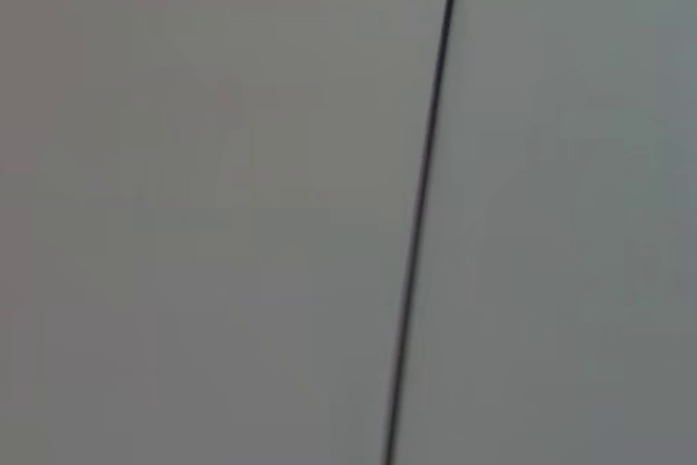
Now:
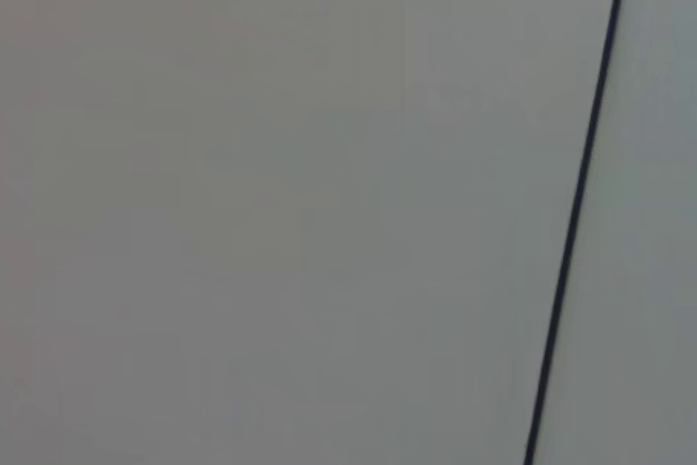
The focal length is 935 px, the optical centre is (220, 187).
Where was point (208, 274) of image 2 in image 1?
[46, 376]
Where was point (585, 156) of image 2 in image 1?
[411, 251]
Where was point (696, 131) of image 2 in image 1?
[509, 228]
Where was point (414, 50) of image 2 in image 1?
[251, 147]
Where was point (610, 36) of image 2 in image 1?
[430, 137]
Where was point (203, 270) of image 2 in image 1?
[41, 371]
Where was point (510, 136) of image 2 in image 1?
[342, 232]
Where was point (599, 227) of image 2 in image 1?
[425, 319]
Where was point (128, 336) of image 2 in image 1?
out of view
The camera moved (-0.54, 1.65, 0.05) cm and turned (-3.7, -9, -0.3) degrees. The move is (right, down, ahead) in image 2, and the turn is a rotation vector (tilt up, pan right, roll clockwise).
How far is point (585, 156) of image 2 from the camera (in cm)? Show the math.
In image 1: (411, 251)
Lens distortion: small
Without the rotation = (411, 251) rotated by (3.7, 9, 0.3) degrees = (570, 193)
Disparity in y = 193 − 156 = 37 px
Pixels from centre = 193 − 187 = 6 px
Depth = (focal length × move down − pixels from centre × move ahead) / disparity = (935 × 1.65 − 6 × 0.05) / 37 = (1542.75 − 0.3) / 37 = 1542.45 / 37 = 41.7 cm
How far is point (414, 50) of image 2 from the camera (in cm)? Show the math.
In image 1: (251, 147)
Lens distortion: small
Without the rotation = (251, 147) rotated by (3.7, 9, 0.3) degrees = (401, 85)
Disparity in y = 85 − 50 = 35 px
Pixels from centre = 85 − 187 = -102 px
Depth = (focal length × move down − pixels from centre × move ahead) / disparity = (935 × 1.65 − (-102) × 0.05) / 35 = (1542.75 − (-5.1)) / 35 = 1547.85 / 35 = 44.2 cm
